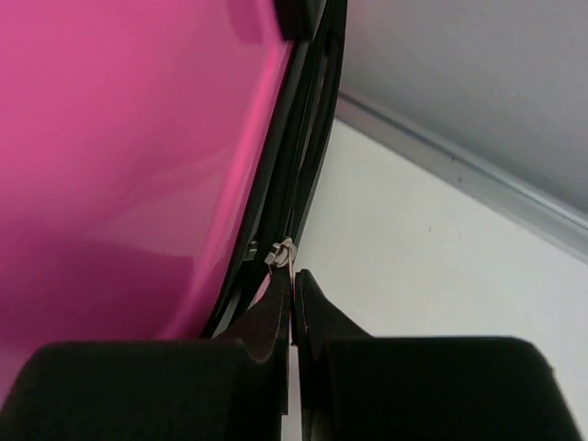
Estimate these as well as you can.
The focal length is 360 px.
- Give me the depth of the spot at pixel (541, 279).
- 255 mm.
- How far away does the spot at pixel (538, 141) sit from the point where this was shot?
- 292 mm.
- What's the spatial distance between the spot at pixel (541, 279) and the spot at pixel (532, 218)?
- 54 mm.
- Quick one: depth of the spot at pixel (477, 228)?
- 276 mm.
- Depth of the spot at pixel (386, 175) from the viewer?
- 303 mm.
- How far off is the spot at pixel (347, 194) from whoever took this picture?
- 296 mm.
- How long would a straight line from the spot at pixel (386, 175) to the spot at pixel (493, 259) be?
- 104 mm.
- What's the range from the camera to the spot at pixel (493, 259)?
- 264 mm.
